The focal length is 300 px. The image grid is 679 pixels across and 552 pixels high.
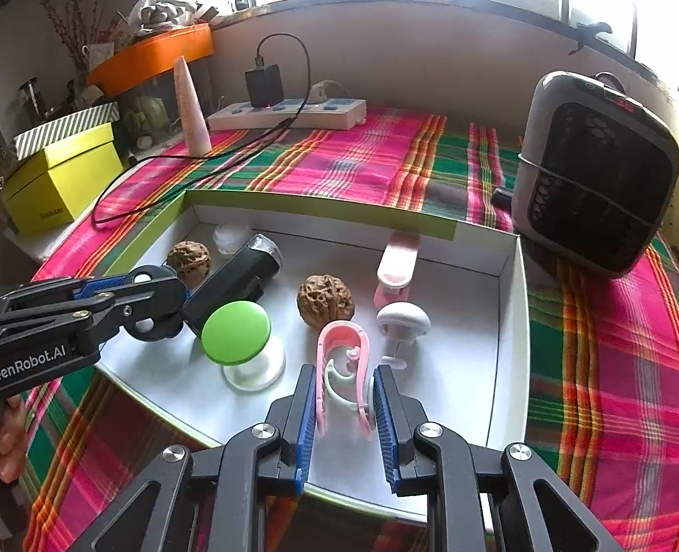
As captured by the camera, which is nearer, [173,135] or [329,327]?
[329,327]

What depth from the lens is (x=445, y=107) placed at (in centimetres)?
41.7

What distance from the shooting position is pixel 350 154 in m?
0.301

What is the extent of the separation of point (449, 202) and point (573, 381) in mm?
164

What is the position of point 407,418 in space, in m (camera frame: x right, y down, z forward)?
(0.021, 0.044, 0.082)

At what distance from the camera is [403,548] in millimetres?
81

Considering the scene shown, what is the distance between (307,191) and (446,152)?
17.0 centimetres

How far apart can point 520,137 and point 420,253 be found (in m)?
0.344

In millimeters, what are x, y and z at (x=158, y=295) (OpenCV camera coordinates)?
(-92, 8, 131)

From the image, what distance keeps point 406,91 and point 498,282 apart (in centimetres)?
40.7

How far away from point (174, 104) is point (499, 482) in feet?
2.170

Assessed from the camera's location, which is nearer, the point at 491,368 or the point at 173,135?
the point at 491,368

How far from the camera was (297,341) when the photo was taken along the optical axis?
153 mm

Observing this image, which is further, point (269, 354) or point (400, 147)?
point (400, 147)

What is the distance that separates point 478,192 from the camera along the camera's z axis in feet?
0.793

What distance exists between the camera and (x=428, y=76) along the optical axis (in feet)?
1.286

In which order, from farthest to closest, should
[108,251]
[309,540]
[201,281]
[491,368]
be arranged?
[108,251] > [201,281] > [491,368] > [309,540]

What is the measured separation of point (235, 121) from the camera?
40.4 centimetres

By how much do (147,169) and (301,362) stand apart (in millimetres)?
407

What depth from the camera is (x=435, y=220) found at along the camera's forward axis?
16.1cm

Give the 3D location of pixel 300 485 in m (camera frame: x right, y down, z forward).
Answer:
(-0.010, 0.054, 0.063)

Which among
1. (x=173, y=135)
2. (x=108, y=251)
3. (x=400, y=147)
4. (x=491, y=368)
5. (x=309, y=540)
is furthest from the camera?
(x=173, y=135)

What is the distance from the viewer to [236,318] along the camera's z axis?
5.00 inches
